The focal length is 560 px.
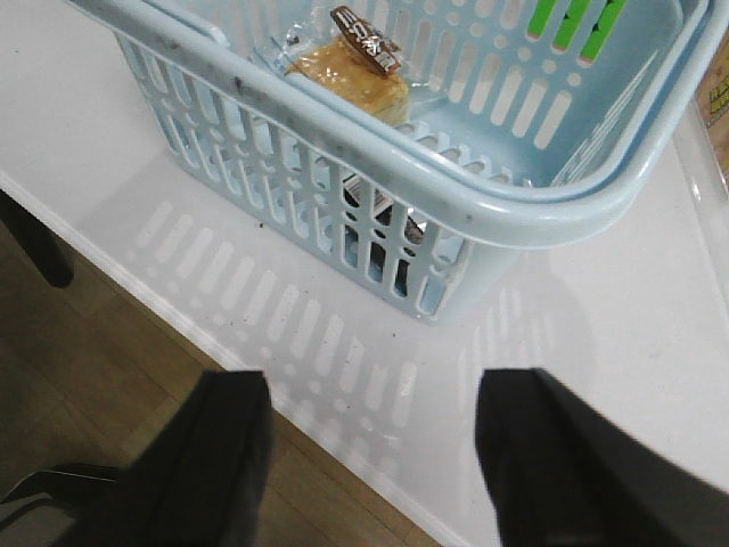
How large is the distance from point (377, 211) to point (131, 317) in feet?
3.42

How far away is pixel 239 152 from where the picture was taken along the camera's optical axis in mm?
329

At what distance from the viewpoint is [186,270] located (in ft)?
1.28

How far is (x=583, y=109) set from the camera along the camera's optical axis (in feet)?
1.25

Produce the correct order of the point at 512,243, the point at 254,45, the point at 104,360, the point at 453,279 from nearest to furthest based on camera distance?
the point at 512,243, the point at 453,279, the point at 254,45, the point at 104,360

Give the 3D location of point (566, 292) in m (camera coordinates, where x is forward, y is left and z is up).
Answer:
(0.404, -0.147, -0.023)

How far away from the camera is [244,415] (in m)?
0.09

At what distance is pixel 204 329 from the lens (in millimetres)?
369

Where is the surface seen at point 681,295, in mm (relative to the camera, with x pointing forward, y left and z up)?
(409, -232, -26)

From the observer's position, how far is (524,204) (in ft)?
0.67

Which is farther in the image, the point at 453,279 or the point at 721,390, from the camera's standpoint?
the point at 721,390

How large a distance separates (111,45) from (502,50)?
330 millimetres

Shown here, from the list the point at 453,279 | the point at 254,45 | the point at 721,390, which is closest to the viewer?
the point at 453,279

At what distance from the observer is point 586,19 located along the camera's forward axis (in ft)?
1.14

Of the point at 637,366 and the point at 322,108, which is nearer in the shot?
the point at 322,108

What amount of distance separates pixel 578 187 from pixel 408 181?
63mm

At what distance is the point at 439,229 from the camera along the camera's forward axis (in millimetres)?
262

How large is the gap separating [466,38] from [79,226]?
1.001 ft

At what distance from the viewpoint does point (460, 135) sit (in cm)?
45.5

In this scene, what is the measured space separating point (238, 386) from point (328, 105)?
148 millimetres

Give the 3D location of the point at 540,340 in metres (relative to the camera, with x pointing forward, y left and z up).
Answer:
(0.384, -0.122, -0.055)

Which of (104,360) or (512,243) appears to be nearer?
(512,243)

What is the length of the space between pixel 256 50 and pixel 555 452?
17.20 inches
